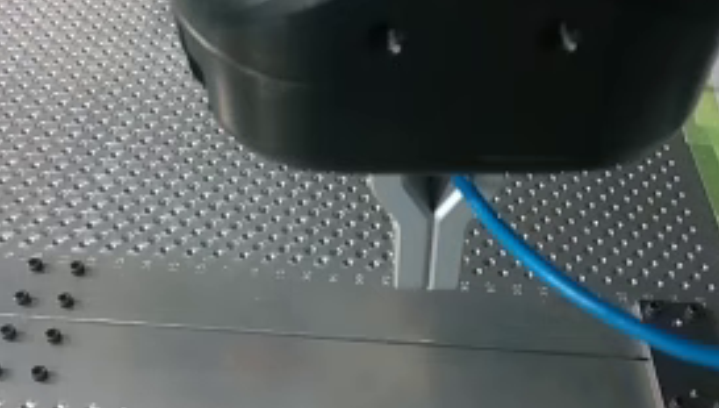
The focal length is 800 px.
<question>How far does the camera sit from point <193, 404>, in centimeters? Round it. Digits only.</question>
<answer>52</answer>
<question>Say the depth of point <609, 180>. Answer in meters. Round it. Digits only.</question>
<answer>0.69</answer>
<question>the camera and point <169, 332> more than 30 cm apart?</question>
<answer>yes</answer>
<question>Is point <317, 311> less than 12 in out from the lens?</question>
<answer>no</answer>
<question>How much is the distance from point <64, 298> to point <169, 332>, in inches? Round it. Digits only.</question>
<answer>3</answer>
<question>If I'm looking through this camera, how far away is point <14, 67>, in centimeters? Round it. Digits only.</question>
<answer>75</answer>
